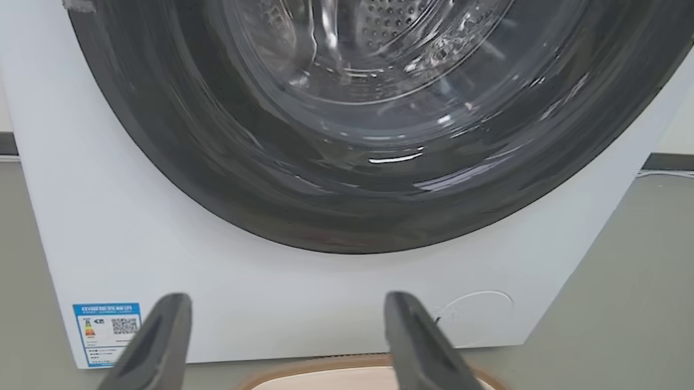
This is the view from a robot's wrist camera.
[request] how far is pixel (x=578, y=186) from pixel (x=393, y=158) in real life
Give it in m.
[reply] 0.205 m
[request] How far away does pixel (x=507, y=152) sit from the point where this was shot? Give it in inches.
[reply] 17.9 in
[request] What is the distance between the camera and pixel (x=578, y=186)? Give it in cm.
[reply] 51.6 cm
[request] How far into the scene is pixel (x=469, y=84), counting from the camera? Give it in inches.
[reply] 17.4 in
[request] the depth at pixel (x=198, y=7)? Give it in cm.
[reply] 33.8 cm
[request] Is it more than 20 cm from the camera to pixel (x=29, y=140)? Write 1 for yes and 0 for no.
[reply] 1
